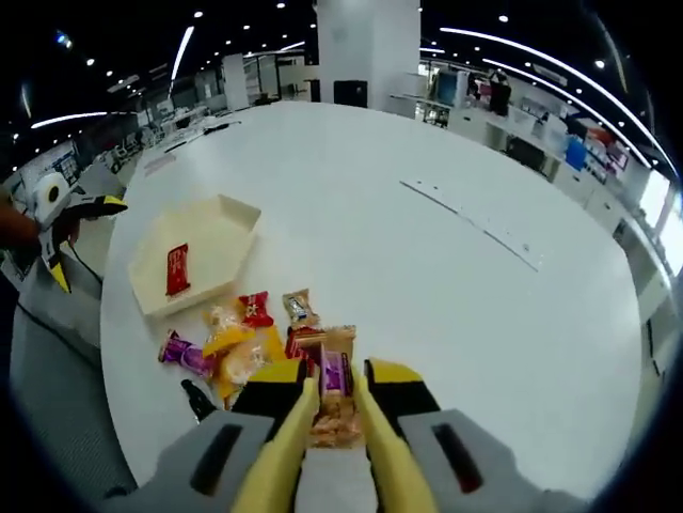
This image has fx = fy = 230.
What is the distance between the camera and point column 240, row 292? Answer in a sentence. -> Point column 240, row 292 sits about 0.235 m away.
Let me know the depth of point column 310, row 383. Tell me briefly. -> Depth: 0.086 m.
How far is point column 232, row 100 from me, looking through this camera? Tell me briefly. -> Around 4.210 m.
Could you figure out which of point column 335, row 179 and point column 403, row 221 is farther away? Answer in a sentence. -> Point column 335, row 179 is the farther one.
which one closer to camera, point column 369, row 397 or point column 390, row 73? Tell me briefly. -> Going with point column 369, row 397.
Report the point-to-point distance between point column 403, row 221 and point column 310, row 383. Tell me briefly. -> ~0.275 m
